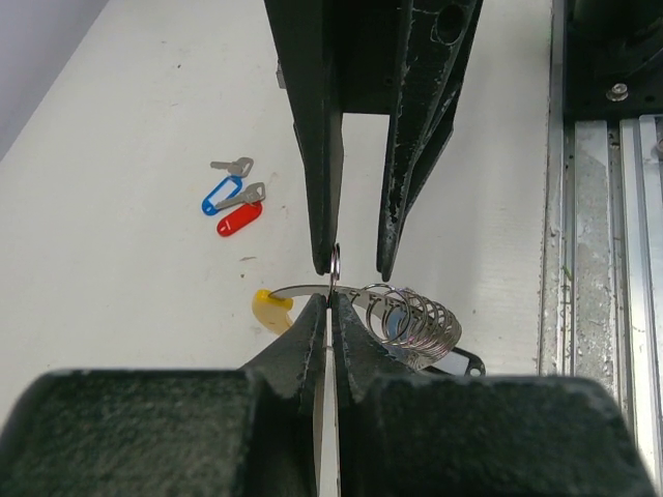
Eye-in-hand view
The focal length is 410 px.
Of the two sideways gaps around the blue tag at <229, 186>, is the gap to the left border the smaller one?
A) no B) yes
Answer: B) yes
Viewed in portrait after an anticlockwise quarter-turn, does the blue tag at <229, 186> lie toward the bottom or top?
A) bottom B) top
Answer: A) bottom
